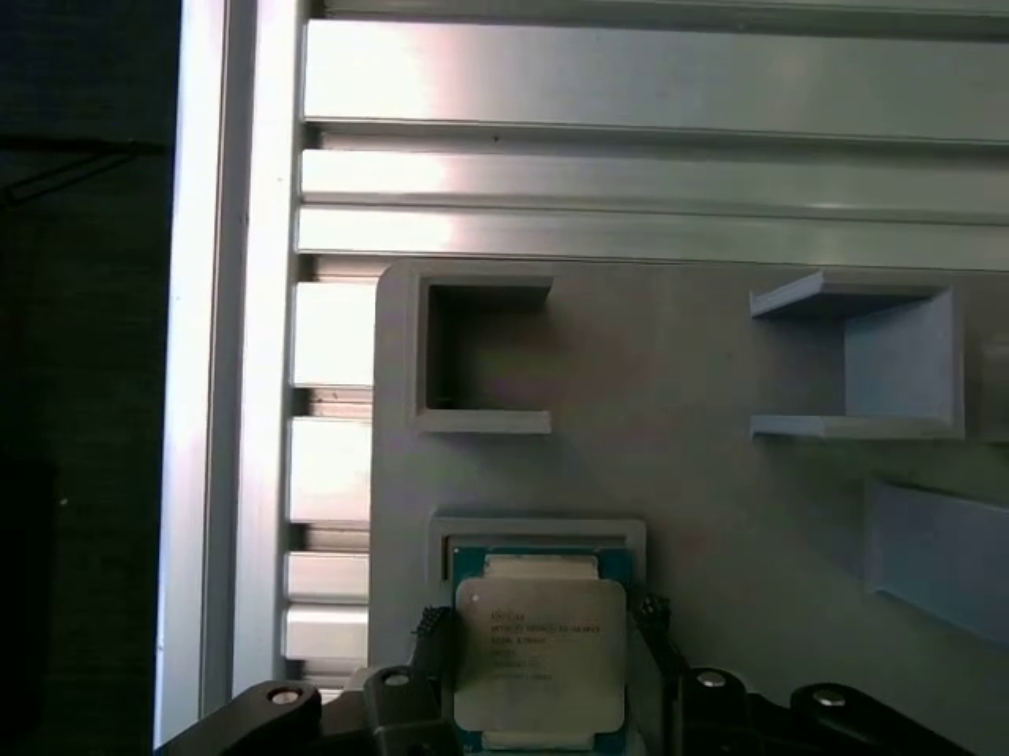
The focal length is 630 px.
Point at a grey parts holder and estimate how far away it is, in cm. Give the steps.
Position in the image: (888, 337)
Edges: (782, 355), (962, 355)
Size in pixels = 962 - 782 = 180 px
True size: about 4.6 cm
Depth = focal length * true size / size in pixels = 630 * 4.6 / 180 = 16.1 cm
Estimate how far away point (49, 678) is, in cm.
100.3
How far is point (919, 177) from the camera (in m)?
0.187
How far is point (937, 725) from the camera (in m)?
0.178
